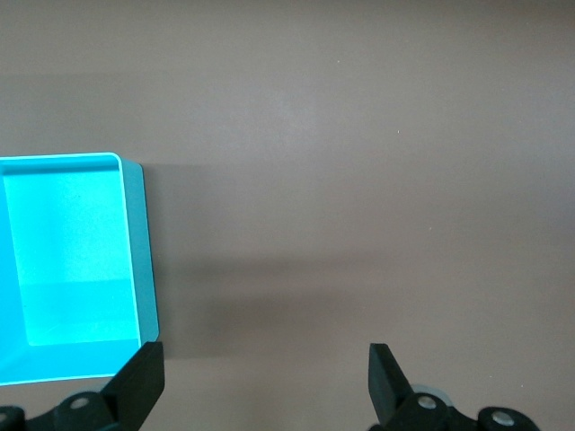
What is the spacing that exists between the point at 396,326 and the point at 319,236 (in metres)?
0.216

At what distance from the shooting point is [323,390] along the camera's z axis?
24.77 inches

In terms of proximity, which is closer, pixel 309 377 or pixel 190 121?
pixel 190 121

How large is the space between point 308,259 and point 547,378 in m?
0.509

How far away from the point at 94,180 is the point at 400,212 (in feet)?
1.672

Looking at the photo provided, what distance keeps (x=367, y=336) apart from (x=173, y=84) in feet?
1.763

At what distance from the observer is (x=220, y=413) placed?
2.051 ft

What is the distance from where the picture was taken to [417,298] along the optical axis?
2.021 feet

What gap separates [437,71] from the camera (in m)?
0.568

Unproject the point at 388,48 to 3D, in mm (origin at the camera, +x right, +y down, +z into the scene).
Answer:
(159, -278, 560)

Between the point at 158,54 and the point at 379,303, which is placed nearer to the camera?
the point at 158,54

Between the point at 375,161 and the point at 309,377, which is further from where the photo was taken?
the point at 309,377

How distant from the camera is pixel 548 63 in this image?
0.575 metres

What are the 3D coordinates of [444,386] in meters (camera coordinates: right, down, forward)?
(0.285, 0.310, 0.640)

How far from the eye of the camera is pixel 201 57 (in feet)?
1.798

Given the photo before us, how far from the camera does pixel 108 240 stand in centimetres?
57.5

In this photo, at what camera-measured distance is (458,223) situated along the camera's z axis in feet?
1.976
